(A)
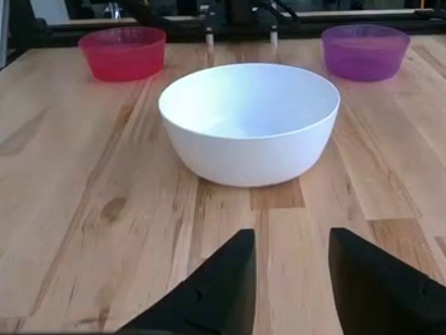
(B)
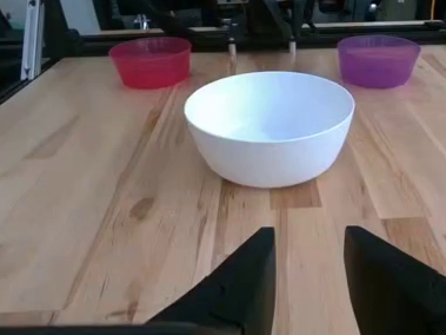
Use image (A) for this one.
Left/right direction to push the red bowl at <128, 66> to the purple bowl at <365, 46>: right.
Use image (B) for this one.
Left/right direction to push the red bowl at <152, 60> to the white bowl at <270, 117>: right.
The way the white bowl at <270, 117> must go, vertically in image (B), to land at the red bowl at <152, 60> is up.
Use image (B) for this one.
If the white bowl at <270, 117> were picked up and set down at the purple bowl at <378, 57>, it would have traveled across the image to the right.
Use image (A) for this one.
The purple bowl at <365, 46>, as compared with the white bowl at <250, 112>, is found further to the right in the image.
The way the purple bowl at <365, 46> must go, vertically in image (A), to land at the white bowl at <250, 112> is down.
